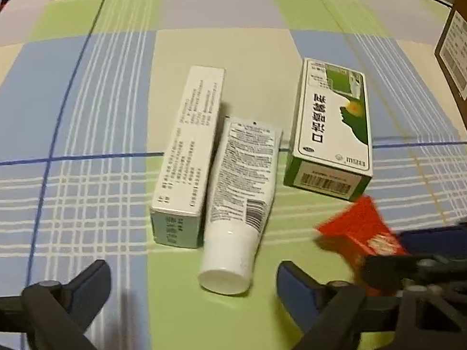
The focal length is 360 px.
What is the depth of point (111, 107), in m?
0.28
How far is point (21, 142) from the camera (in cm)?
25.9
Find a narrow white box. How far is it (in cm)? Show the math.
Position in the image: (182, 183)
Edges: (165, 152), (211, 159)
Size in the image = √((211 - 165)² + (159 - 152)²) = 47 px
Real size ≈ 2.6 cm
Depth = focal length × real size / size in the image = 360 × 2.6 / 47 = 19.9 cm
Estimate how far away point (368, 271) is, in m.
0.17
